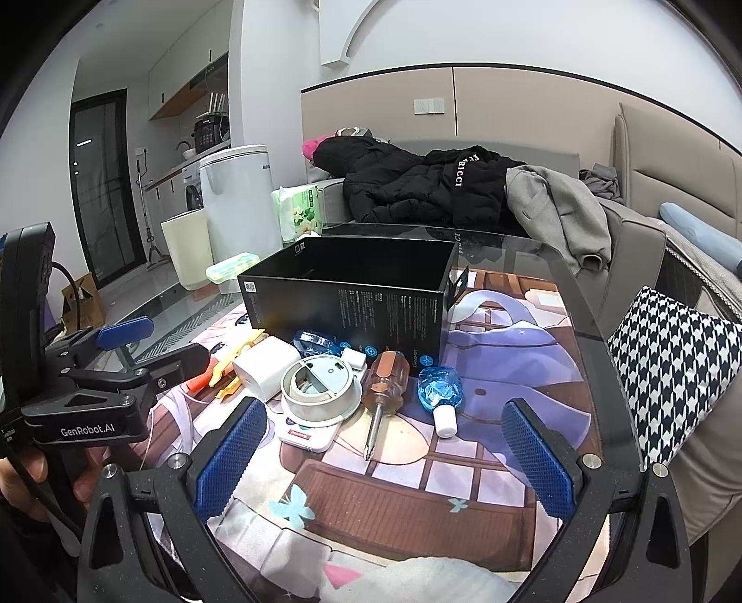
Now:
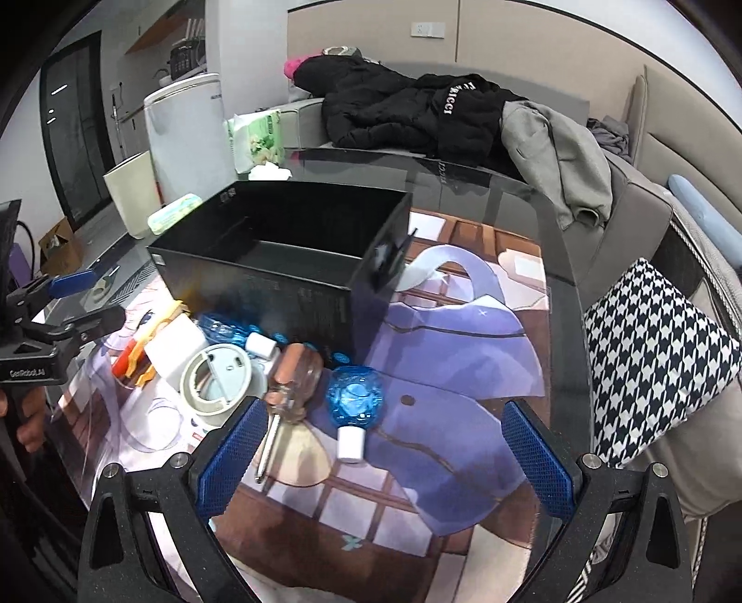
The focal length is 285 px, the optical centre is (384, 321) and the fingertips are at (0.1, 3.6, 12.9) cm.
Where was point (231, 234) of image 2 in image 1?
[312, 273]
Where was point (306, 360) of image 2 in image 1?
[399, 362]
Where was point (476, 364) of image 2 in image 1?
[526, 365]
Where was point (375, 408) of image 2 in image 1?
[460, 393]
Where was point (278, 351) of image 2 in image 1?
[366, 363]
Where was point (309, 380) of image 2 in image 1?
[402, 378]
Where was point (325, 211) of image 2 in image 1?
[389, 259]
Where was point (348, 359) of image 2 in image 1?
[432, 362]
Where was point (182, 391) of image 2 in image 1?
[284, 390]
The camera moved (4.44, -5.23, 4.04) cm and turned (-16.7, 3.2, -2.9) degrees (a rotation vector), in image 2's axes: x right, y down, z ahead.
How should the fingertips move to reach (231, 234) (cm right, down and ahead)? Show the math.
Same point in image 1: (312, 273)
Lens distortion: too large to triangulate
Depth ≈ 24.4 cm
Right of the camera ≈ -15.2 cm
Down from the camera ≈ -8.7 cm
Offset = (right, down, depth) - fingertips = (-15.2, -8.7, 24.4) - (0.1, 3.6, 12.9) = (-15.3, -12.3, 11.5) cm
Is that point where the fingertips would close? no
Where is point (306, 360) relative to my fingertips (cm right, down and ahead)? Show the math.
Same point in image 1: (399, 362)
Lens distortion: small
Without the rotation = (399, 362) rotated by (16.7, -3.2, 2.9) degrees = (383, 279)
Parallax in y = 279 - 360 = -81 px
Pixels from centre = 279 - 321 = -42 px
Depth = (focal length * move down - pixels from centre * move ahead) / parallax = (285 * (-5.23) - (-42) * 4.04) / (-81) = (-1490.55 - (-169.68)) / (-81) = -1320.87 / (-81) = 16.3 cm
Right of the camera ≈ -4.6 cm
Down from the camera ≈ 2.3 cm
Offset = (right, down, depth) - fingertips = (-4.6, 2.3, 16.3) - (0.1, 3.6, 12.9) = (-4.7, -1.3, 3.4) cm
Is that point where the fingertips would close? no
